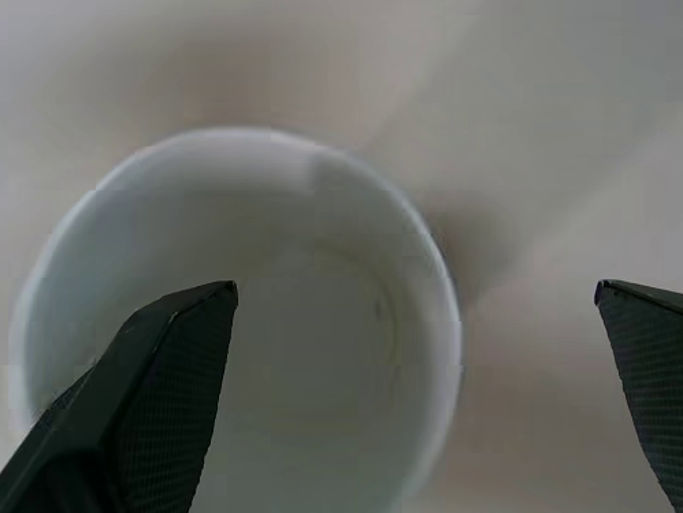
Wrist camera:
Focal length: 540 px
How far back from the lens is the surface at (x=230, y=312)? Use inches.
3.9 inches
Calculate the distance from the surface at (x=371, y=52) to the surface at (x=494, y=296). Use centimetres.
8.7 centimetres
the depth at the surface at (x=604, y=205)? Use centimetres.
16.5 centimetres
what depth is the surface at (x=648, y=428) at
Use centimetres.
8.3 centimetres
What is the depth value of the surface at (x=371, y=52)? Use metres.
0.173 metres
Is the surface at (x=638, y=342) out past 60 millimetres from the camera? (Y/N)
Y
